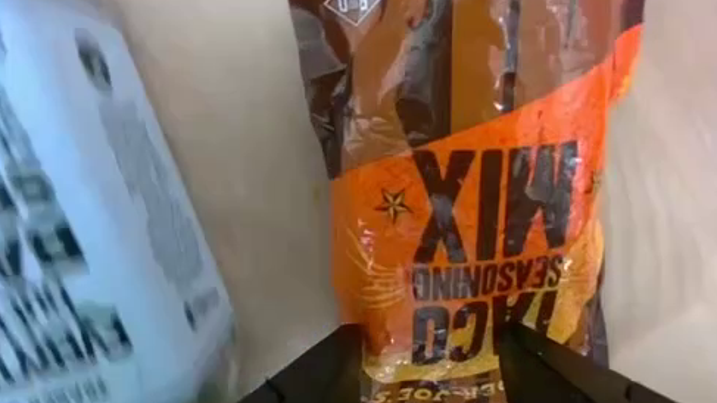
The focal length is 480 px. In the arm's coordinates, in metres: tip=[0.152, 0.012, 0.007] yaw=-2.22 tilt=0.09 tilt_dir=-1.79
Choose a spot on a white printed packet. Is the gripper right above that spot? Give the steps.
White printed packet: at (43, 244)
Going straight down, the gripper lands at: (429, 341)
Offset right in the image ~ -0.061 m
Offset up in the image ~ 0.033 m
Image right, in the arm's axes = (cos(yaw), sin(yaw)) = (cos(-2.22), sin(-2.22)) = (-0.605, -0.797)
Image up, in the arm's axes = (-sin(yaw), cos(yaw)) = (0.797, -0.605)
Move = offset right * image right + offset up * image up = -0.061 * (-0.605, -0.797) + 0.033 * (0.797, -0.605) = (0.063, 0.029) m
New position = tip + move = (0.152, 0.012) + (0.063, 0.029) = (0.215, 0.041) m
Distance to move = sqrt(0.063**2 + 0.029**2) = 0.069 m
Lined up (within 0.02 m)? 0.069 >= 0.02, so no
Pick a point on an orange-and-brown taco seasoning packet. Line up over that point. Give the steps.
Orange-and-brown taco seasoning packet: at (477, 244)
Going straight down, the gripper lands at: (429, 341)
Offset right in the image ~ 0.006 m
Offset up in the image ~ 0.026 m
Image right, in the arm's axes = (cos(yaw), sin(yaw)) = (cos(-2.22), sin(-2.22)) = (-0.605, -0.797)
Image up, in the arm's axes = (-sin(yaw), cos(yaw)) = (0.797, -0.605)
Move = offset right * image right + offset up * image up = 0.006 * (-0.605, -0.797) + 0.026 * (0.797, -0.605) = (0.017, -0.021) m
New position = tip + move = (0.152, 0.012) + (0.017, -0.021) = (0.169, -0.009) m
Distance to move = sqrt(0.017**2 + (-0.021)**2) = 0.027 m
Lined up to begin with (within 0.02 m)? 0.027 >= 0.02, so no
